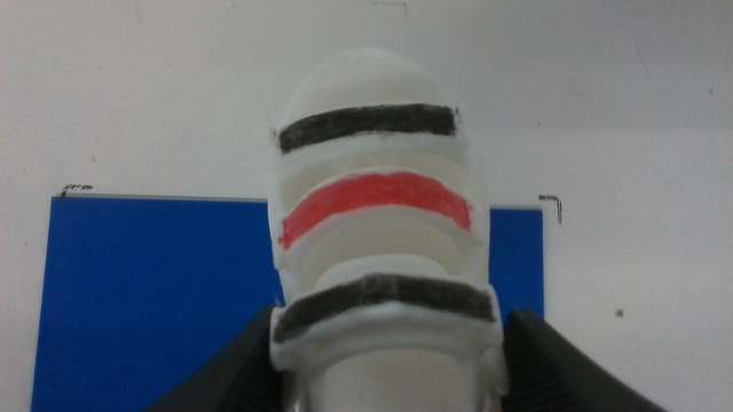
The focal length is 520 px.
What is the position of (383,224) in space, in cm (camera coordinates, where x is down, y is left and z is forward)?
(0.3, -0.5, 9.7)

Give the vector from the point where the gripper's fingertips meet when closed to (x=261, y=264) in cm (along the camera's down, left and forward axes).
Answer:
(-1.0, 4.5, 8.3)

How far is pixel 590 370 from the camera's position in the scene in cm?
8.7

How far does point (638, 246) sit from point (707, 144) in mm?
50

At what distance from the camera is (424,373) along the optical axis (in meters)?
0.091

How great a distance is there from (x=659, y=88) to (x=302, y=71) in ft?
0.471

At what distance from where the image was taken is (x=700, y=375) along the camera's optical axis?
0.620 ft

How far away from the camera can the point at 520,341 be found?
0.101 m

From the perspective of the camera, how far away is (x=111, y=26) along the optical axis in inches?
8.76

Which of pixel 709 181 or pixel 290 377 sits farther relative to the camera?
pixel 709 181

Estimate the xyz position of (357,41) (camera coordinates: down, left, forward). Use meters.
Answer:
(-0.070, 0.000, 0.217)

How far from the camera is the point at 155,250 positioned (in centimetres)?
20.5

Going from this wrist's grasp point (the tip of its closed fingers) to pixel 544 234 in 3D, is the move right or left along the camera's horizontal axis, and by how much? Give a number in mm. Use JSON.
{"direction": "right", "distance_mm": 64}

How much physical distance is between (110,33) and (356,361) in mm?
196

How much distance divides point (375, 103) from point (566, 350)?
0.196 ft

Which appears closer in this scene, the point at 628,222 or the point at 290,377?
the point at 290,377

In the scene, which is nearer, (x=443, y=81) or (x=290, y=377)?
(x=290, y=377)

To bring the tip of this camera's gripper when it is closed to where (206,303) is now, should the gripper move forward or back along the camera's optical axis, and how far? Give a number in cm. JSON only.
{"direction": "forward", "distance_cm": 8.1}

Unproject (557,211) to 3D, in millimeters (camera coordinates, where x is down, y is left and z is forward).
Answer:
(1, -77, 201)

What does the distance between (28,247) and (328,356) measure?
0.173 metres

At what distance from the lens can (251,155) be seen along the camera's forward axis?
8.30 inches

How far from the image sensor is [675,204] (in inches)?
7.85

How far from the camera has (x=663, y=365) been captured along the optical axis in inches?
7.48

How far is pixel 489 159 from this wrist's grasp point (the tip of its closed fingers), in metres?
0.110

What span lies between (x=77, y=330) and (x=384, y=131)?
6.39 inches
